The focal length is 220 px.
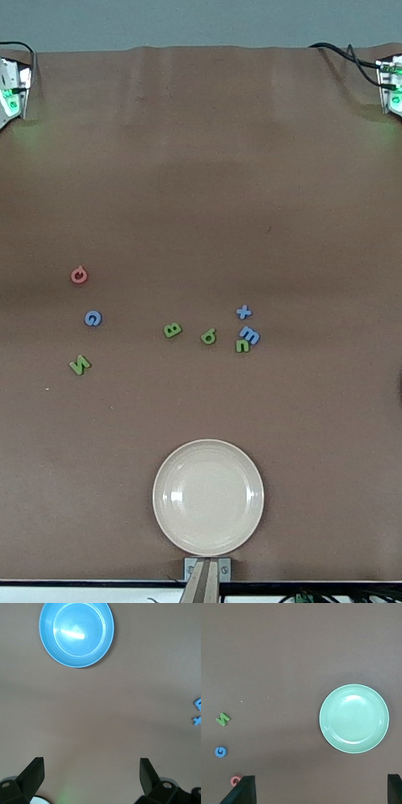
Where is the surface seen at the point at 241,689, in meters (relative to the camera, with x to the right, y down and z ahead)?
(-0.177, -0.043, 0.702)

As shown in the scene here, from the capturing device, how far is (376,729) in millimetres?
624

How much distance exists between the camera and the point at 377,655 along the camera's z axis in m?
0.626

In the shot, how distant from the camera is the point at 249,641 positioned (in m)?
0.691

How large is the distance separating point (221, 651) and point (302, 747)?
1.237 ft

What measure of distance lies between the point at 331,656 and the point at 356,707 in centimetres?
16.7

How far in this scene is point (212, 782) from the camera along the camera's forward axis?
730 mm

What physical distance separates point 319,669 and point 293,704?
13.0cm

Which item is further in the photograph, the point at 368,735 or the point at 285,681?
the point at 285,681

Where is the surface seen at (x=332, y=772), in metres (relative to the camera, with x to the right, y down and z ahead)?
(0.093, 0.205, 0.664)

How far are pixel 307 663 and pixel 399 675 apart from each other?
0.274 m

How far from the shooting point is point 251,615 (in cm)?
68.7

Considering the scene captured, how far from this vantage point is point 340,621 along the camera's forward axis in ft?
2.102

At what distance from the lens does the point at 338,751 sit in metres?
0.658

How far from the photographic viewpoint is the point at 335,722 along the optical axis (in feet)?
2.132

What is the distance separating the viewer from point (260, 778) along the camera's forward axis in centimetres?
70.3

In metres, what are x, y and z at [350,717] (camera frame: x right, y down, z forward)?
(0.144, 0.041, 0.642)

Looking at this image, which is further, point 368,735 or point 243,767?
point 243,767

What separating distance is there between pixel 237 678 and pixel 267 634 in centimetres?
15.8

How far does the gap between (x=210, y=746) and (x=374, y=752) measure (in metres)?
0.494
